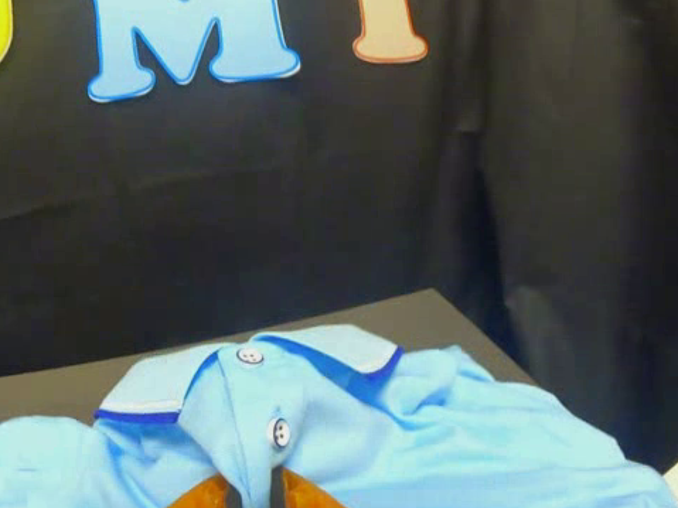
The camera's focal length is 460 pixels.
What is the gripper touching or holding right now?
The light blue shirt's front
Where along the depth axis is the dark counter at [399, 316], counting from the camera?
~330 mm
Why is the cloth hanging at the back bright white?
It isn't white; it's black.
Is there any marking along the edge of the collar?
Yes, the pale collar has a darker blue band along its edge.
